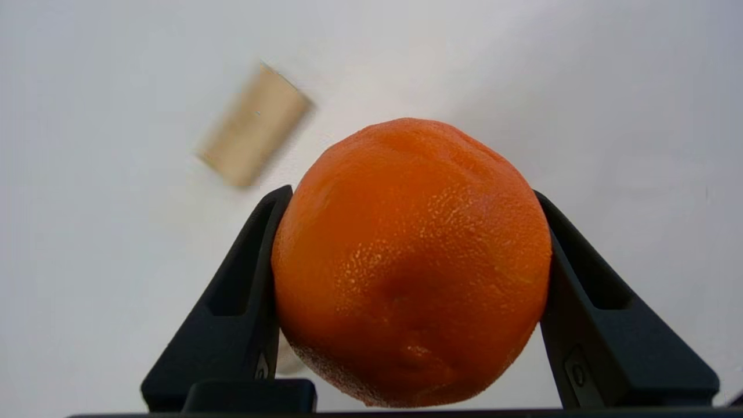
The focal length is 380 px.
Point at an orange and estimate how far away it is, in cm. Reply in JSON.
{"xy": [414, 250], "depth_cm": 6.9}
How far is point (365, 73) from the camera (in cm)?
20.1
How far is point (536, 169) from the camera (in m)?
0.203
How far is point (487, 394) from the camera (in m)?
0.220
